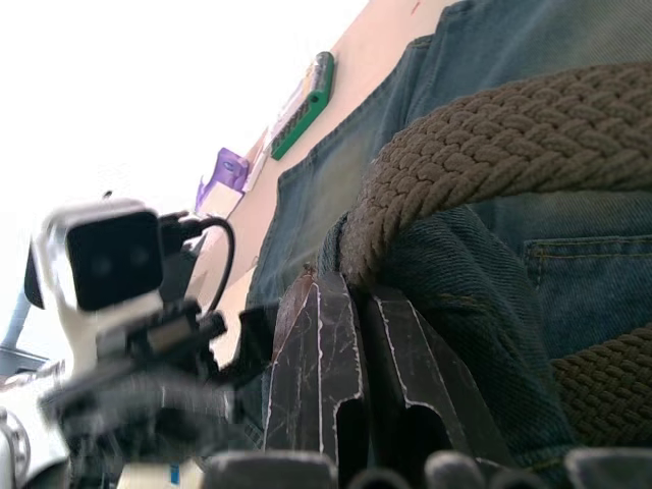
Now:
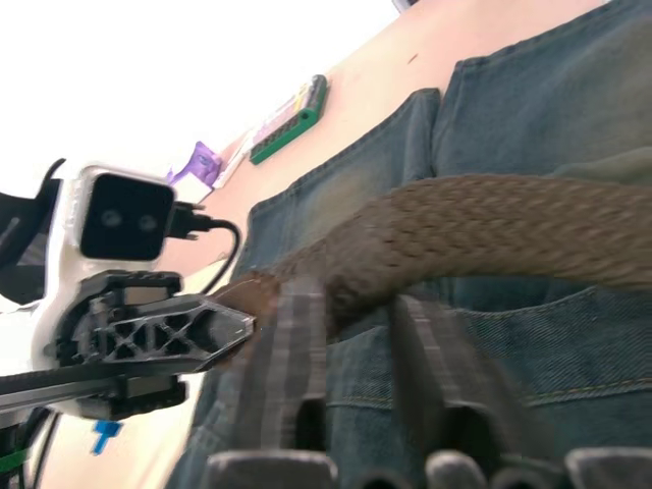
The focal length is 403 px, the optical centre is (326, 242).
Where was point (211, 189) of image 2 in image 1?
[242, 194]
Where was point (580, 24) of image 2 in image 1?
out of view
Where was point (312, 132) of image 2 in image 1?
[324, 115]
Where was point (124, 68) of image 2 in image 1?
[146, 93]
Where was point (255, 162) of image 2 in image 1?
[277, 158]
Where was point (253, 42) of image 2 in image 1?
[257, 36]
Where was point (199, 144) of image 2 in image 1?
[222, 150]
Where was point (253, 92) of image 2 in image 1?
[269, 86]
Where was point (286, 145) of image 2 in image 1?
[303, 133]
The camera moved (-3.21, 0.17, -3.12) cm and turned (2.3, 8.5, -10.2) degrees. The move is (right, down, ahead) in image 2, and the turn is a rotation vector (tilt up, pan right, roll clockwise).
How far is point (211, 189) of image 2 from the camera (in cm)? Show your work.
Match in image 1: (242, 194)
Lens distortion: small
Corrected for the turn = (242, 194) rotated by (-2.3, -8.5, 10.2) degrees = (187, 189)
Shift in x = 187 - 211 = -24 px
Pixels from centre = 187 - 326 = -139 px
Depth = (focal length × move right - pixels from centre × move ahead) / shift = (403 × (-3.21) - (-139) × (-3.12)) / (-24) = (-1293.63 - 433.68) / (-24) = -1727.31 / (-24) = 72.0 cm
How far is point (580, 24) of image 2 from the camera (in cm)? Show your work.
Match in image 1: out of view, so can't triangulate
Estimated depth ≈ 28.0 cm
